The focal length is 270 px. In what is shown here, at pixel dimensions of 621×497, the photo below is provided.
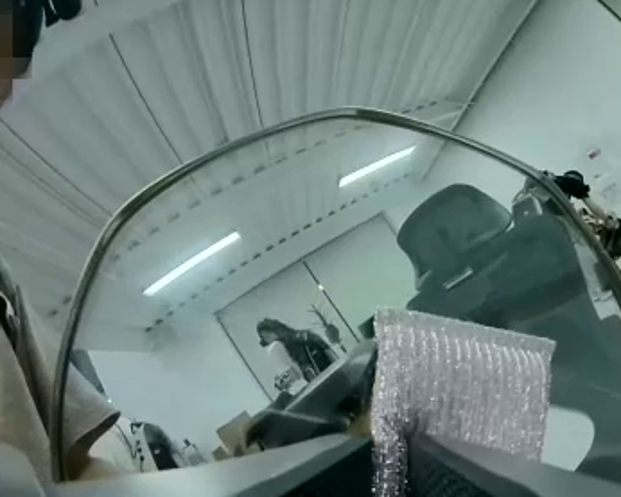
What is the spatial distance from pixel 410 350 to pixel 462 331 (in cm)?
2.6

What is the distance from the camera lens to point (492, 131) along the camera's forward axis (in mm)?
3139

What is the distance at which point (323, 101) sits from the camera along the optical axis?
258.6 cm

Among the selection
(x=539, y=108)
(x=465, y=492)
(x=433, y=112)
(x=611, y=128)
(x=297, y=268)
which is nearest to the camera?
(x=465, y=492)

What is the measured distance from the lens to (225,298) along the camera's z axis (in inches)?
182.39

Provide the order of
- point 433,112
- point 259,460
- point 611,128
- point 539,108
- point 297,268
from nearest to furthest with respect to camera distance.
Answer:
point 259,460, point 611,128, point 539,108, point 433,112, point 297,268

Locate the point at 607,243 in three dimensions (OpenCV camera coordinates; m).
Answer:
(2.565, -0.190, 1.505)

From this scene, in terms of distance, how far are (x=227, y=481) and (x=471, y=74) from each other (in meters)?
4.35

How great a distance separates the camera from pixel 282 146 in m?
2.88

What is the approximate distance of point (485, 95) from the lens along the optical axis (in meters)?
3.03

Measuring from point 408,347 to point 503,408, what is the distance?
0.179 feet

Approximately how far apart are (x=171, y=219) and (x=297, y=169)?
1.40 meters

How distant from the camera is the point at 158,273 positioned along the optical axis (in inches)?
125.19

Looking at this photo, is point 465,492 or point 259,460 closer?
point 465,492

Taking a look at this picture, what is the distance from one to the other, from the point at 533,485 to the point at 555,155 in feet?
12.49

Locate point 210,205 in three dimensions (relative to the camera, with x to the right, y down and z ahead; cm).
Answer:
(-106.1, -46.5, 301.7)

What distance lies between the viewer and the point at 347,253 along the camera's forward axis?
189.08 inches

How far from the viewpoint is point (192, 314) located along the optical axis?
4.62 metres

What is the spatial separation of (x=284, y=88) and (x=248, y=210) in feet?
5.28

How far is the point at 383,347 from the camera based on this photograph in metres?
0.11

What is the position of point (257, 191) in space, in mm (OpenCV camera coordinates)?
(-569, -611, 3039)

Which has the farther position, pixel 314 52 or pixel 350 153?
pixel 350 153

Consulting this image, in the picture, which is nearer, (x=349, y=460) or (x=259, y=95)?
(x=349, y=460)
